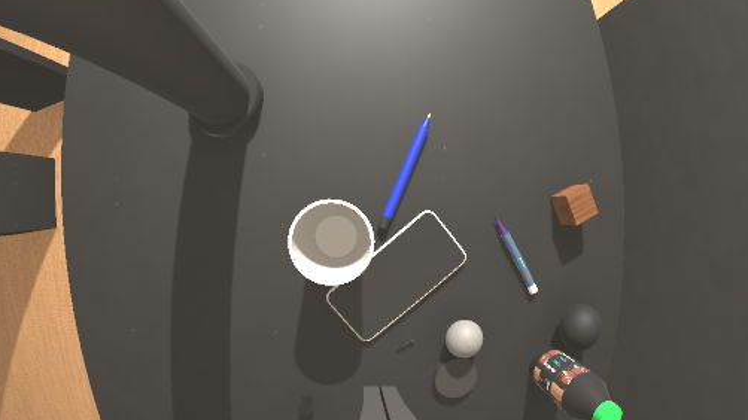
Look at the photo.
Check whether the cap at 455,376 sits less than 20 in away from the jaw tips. Yes.
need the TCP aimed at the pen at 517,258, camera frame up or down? up
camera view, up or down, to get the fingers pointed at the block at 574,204 up
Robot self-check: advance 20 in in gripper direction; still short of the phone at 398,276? No.
